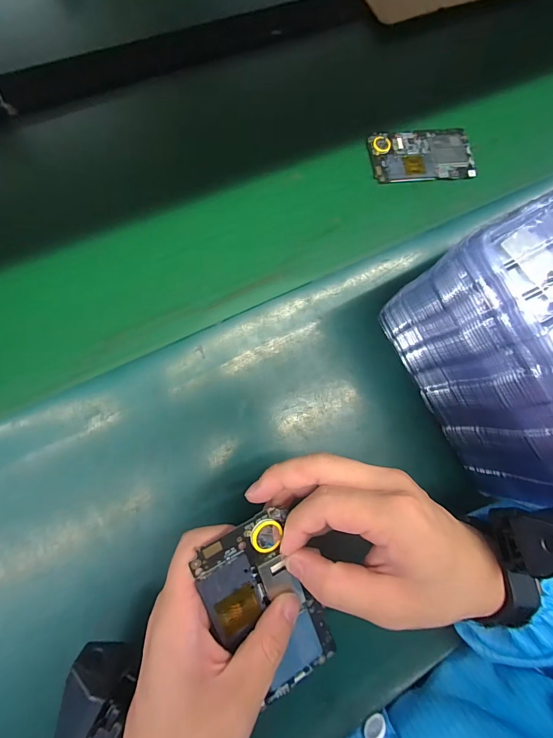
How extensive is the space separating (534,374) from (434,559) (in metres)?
0.125

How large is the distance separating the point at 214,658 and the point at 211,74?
56.9cm

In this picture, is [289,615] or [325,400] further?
[325,400]

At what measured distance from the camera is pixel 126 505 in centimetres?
29.0

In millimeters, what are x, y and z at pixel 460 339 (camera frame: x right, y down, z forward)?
(134, -22, 247)

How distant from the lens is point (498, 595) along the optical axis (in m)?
0.206

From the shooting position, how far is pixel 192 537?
209 mm

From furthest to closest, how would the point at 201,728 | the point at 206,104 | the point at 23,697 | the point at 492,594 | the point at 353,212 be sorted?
the point at 206,104, the point at 353,212, the point at 23,697, the point at 492,594, the point at 201,728

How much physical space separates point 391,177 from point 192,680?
1.546 feet

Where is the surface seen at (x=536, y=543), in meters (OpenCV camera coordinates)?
(0.149, 0.100, 0.193)

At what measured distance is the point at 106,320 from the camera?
323mm

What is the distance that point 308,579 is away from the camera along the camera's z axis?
20.1cm

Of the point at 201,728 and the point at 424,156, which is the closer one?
the point at 201,728

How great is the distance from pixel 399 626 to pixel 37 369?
1.101ft

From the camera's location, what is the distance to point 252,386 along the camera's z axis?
321mm

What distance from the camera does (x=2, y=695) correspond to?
0.257 metres

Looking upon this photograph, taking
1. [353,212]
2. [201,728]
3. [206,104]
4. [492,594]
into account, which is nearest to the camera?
[201,728]

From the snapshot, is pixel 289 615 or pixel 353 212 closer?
pixel 289 615

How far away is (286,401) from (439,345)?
0.465ft

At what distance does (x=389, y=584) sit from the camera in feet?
0.619

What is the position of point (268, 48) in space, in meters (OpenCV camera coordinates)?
(-0.010, -0.397, 0.419)

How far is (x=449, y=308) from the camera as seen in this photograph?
243mm

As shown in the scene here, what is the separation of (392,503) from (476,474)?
0.585 feet
